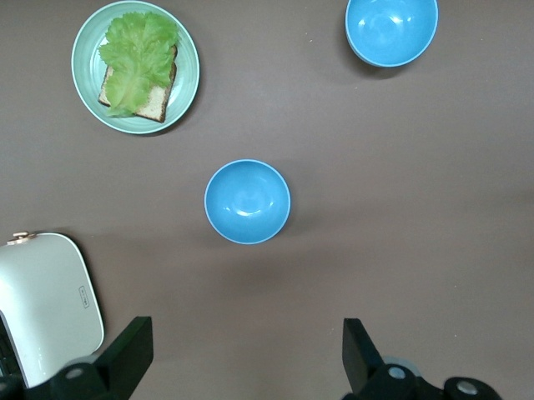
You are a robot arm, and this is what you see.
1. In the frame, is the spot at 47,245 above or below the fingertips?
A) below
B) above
B) above
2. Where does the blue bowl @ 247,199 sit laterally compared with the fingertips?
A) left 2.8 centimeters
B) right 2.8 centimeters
A) left 2.8 centimeters
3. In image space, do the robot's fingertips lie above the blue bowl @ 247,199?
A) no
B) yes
A) no
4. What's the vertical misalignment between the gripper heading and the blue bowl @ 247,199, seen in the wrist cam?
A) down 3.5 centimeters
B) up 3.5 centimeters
B) up 3.5 centimeters
